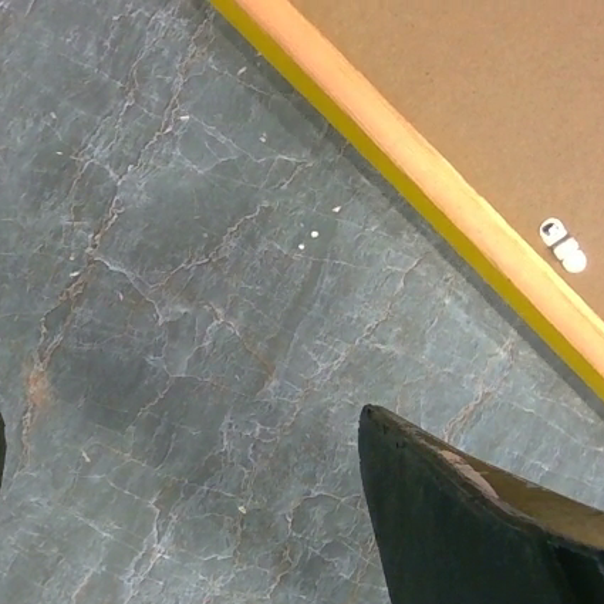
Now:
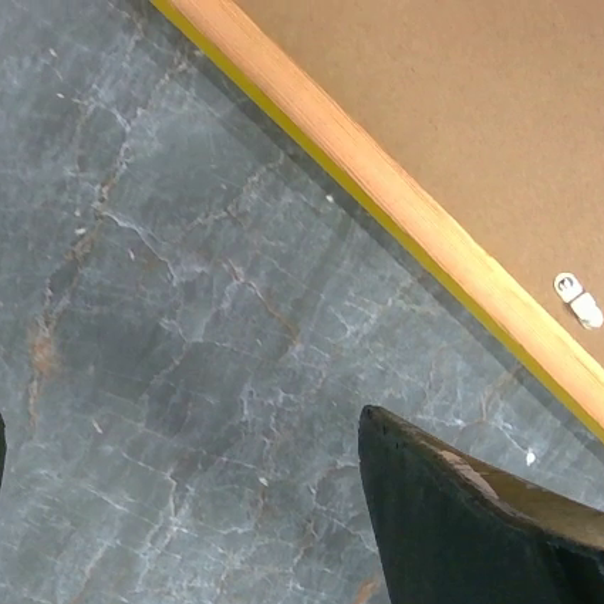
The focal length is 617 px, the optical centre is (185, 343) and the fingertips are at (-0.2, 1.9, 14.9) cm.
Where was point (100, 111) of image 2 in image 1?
[94, 167]
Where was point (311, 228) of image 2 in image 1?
[285, 273]
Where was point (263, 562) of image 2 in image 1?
[242, 588]
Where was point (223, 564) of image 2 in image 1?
[204, 591]
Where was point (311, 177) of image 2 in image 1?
[284, 228]
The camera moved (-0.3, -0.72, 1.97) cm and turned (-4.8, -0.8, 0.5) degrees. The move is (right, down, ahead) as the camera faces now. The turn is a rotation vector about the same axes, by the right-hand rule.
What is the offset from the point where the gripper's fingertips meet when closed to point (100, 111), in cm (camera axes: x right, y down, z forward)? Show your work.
Same point in image 1: (94, 167)
Lens distortion: small
With the camera's turn undone = (94, 167) rotated by (4.8, 0.8, -0.5) degrees = (99, 111)
Disparity in x = 99 − 100 = -1 px, too small to triangulate
Estimated depth ≈ 23.2 cm
Right of the camera = (x − centre x) × depth ÷ focal length = (100 − 185) × 23.2 ÷ 617 = -3.2 cm
Down from the camera = (y − centre y) × depth ÷ focal length = (111 − 343) × 23.2 ÷ 617 = -8.7 cm
Offset = (right, down, depth) − fingertips = (-3.2, -8.7, 23.2) − (-0.2, 1.9, 14.9) = (-3.0, -10.6, 8.3) cm
Is that point where the fingertips would close? no
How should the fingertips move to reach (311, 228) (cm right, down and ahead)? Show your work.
Same point in image 1: (285, 273)
Lens distortion: small
With the camera's turn undone = (285, 273) rotated by (4.8, 0.8, -0.5) degrees = (294, 219)
Disparity in x = 294 − 311 = -17 px
Pixels from centre = 294 − 185 = 109 px
Depth = (focal length × move right − pixels from centre × move ahead) ÷ disparity = (617 × (-0.3) − 109 × 1.97) ÷ (-17) = (-185.1 − 214.73) ÷ (-17) = -399.83 ÷ (-17) = 23.5 cm
Right of the camera = (x − centre x) × depth ÷ focal length = (311 − 185) × 23.5 ÷ 617 = 4.8 cm
Down from the camera = (y − centre y) × depth ÷ focal length = (228 − 343) × 23.5 ÷ 617 = -4.4 cm
Offset = (right, down, depth) − fingertips = (4.8, -4.4, 23.5) − (-0.2, 1.9, 14.9) = (5.0, -6.3, 8.6) cm
Is that point where the fingertips would close? no
